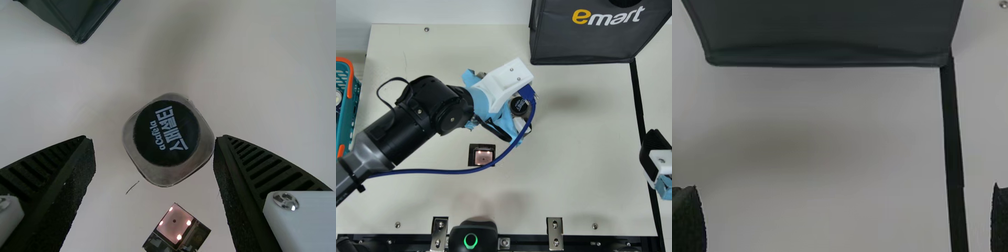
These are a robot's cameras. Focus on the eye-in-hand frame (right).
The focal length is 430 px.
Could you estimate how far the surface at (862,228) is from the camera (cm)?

Close to 43.8 cm.

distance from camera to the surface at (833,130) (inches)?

That's 19.7 in.

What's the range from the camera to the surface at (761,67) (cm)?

It's about 54.8 cm away.

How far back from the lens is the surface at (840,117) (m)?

Estimated at 0.508 m.

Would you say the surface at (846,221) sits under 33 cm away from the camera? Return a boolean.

False

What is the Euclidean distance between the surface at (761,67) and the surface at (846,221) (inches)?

I'd say 8.8 in.

